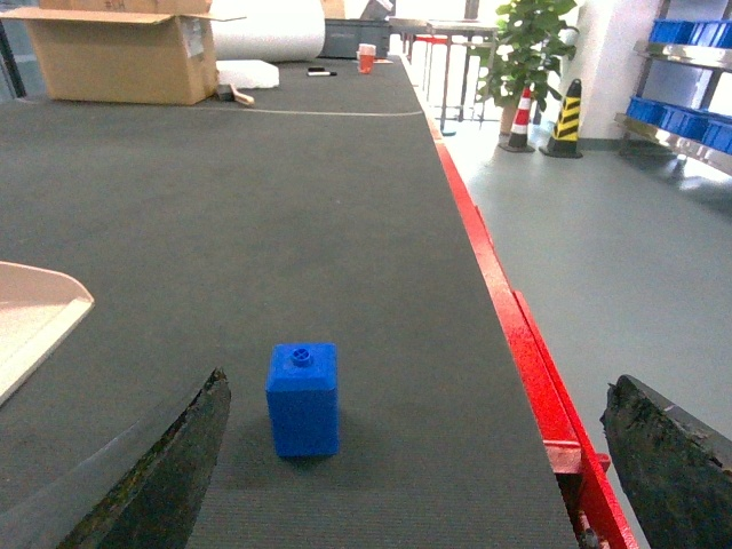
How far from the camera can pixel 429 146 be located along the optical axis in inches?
42.33

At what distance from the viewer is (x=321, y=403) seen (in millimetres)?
300

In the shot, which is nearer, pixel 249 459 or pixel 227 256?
pixel 249 459

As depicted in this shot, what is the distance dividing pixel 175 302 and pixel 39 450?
0.197 m

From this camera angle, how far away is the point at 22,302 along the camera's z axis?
471 mm

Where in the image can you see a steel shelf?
[684,144]

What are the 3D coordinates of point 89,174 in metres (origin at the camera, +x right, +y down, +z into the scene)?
(-0.545, -0.212, 0.867)

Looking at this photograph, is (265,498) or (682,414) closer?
(682,414)

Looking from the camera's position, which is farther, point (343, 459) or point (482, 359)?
point (482, 359)

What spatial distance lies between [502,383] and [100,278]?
46.6 cm

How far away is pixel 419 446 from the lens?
33.8 cm

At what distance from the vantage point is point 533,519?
0.291m

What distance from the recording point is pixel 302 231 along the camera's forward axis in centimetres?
67.0

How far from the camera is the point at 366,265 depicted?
0.581m

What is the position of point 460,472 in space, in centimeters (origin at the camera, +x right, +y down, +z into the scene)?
(6.0, 13.2, 31.9)

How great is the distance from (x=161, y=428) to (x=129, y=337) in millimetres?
414

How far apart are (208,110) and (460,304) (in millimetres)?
1197

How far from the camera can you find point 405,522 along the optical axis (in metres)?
0.289
